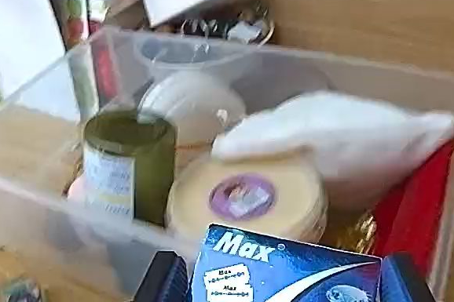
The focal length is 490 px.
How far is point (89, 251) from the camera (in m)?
0.21
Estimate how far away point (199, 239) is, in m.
0.19
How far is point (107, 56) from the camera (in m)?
0.34
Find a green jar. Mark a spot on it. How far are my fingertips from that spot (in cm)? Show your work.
Where the fingertips would meet: at (283, 280), depth ≈ 12.9 cm
Green jar: at (128, 146), depth ≈ 19.1 cm
Ahead = object depth - fingertip depth = 19.1 - 12.9 = 6.2 cm
Right of the fingertips ≈ -6.2 cm
Down from the fingertips ≈ -3.7 cm
Straight-line distance = sqrt(ahead^2 + right^2 + down^2) = sqrt(6.2^2 + (-6.2)^2 + (-3.7)^2) = 9.5 cm
